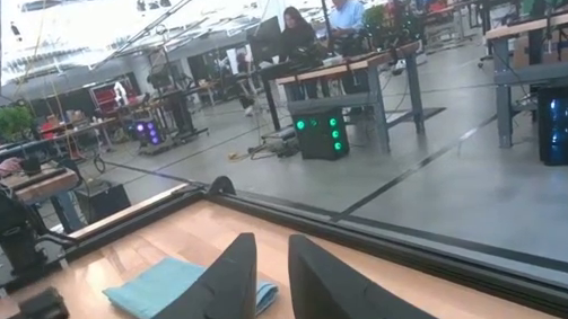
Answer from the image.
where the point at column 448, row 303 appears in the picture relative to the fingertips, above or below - Below.
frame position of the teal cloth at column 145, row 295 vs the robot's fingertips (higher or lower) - Lower.
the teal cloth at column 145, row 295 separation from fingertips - 41 centimetres.
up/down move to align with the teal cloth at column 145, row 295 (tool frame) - Down 24 centimetres.
